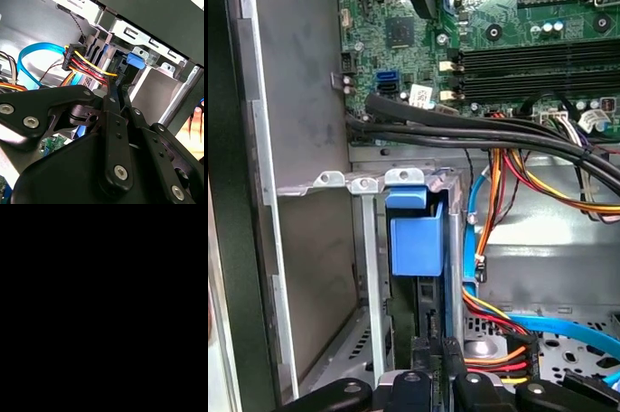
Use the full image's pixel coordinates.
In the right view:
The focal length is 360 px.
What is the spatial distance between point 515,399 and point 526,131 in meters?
0.161

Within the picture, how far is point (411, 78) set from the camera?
0.280m

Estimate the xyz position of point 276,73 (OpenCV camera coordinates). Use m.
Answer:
(-0.078, -0.075, 0.202)

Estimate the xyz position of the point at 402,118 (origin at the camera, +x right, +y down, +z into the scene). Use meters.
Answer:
(-0.007, -0.054, 0.223)

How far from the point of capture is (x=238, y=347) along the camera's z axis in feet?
0.532

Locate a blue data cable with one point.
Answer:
[576,328]

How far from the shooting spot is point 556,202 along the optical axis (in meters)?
0.294

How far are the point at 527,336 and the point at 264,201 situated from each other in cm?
14.0

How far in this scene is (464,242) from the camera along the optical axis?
235mm

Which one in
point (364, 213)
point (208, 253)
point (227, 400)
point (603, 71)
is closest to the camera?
point (364, 213)

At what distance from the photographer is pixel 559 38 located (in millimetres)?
258

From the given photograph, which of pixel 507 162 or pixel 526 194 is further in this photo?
pixel 526 194

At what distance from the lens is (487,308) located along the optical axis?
205 millimetres

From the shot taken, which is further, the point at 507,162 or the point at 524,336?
the point at 507,162

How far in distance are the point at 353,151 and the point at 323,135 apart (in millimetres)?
50

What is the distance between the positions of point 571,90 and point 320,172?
0.190 metres

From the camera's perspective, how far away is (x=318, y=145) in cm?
25.4

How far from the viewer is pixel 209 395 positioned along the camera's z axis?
39.4 centimetres
